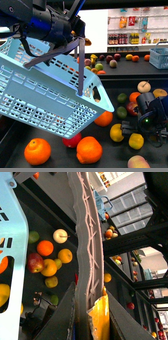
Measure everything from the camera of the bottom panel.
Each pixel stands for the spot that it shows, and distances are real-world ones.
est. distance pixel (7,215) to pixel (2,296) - 295 millimeters
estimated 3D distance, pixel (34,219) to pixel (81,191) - 685 millimeters
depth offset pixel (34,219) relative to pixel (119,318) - 649 millimeters
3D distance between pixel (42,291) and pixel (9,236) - 410 millimeters
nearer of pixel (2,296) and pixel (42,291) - pixel (2,296)
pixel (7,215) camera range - 244 millimeters
